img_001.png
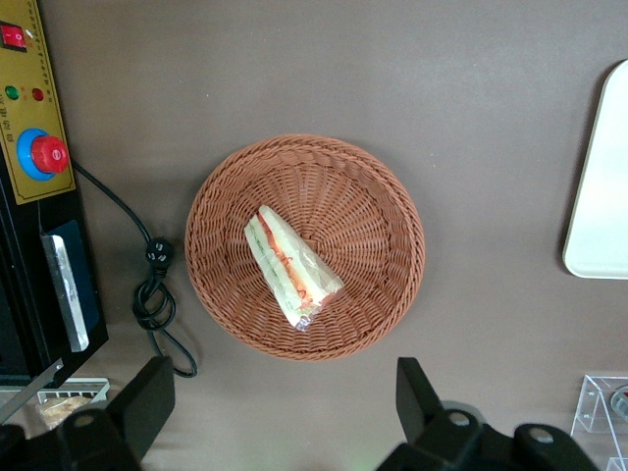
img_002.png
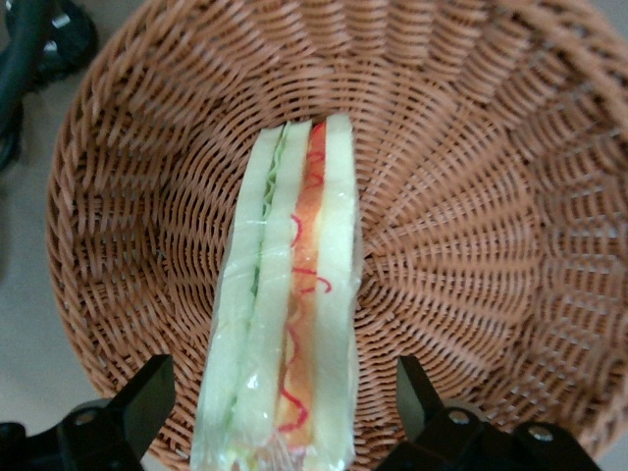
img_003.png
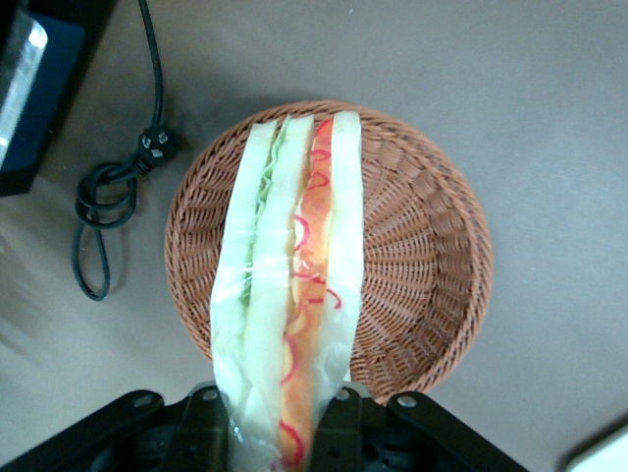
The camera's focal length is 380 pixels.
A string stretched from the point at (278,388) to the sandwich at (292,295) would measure 26 mm.
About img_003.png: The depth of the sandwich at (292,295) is 115 mm.
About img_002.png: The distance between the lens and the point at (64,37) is 204 mm.
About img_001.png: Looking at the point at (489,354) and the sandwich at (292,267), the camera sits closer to the sandwich at (292,267).
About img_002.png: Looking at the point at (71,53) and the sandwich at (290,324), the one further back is the point at (71,53).
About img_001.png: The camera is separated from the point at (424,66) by 437 mm.
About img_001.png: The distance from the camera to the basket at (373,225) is 489 mm.
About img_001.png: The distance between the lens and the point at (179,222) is 516 mm.
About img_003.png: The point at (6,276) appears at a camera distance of 468 mm.
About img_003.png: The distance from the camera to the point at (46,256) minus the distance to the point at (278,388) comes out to 345 mm.
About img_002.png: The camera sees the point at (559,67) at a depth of 146 mm.
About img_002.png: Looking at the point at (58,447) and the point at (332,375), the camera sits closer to the point at (58,447).
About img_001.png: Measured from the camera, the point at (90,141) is 489 mm away.
